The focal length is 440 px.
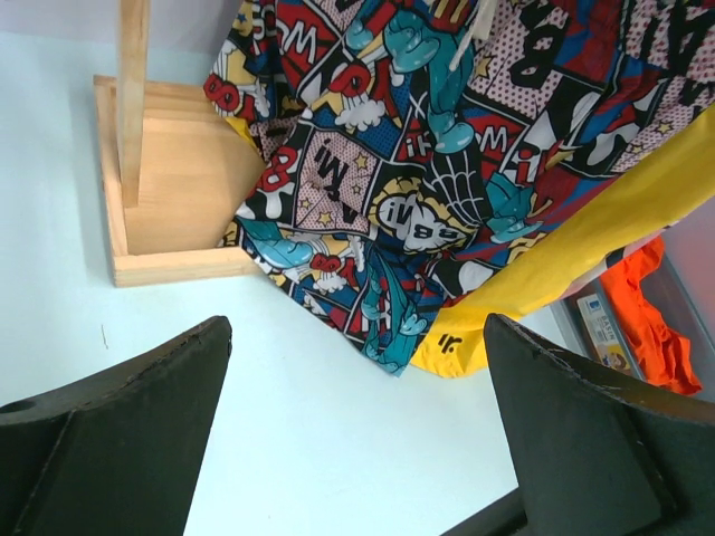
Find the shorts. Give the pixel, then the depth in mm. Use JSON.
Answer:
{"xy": [447, 166], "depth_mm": 428}

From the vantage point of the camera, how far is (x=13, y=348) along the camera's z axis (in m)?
0.394

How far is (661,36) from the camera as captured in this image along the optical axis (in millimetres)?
307

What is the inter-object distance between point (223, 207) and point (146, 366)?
47.0 cm

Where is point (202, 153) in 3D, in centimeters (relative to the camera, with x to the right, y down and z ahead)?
(-20.0, -14.6, 55.3)

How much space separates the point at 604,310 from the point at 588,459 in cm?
70.2

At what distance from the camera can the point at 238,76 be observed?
535 millimetres

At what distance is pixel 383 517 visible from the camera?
1.562 feet

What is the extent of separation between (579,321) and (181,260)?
634mm

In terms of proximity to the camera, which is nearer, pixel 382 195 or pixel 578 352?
pixel 382 195

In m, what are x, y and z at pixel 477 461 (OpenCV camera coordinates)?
(0.153, 0.251, 0.554)

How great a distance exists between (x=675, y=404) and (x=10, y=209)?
555 millimetres

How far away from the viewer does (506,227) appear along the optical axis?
16.95 inches

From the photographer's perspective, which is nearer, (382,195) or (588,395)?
(588,395)

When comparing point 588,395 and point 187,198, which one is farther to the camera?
point 187,198

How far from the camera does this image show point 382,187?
1.621 feet

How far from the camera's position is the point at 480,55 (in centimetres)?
37.5

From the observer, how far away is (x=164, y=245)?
0.488m
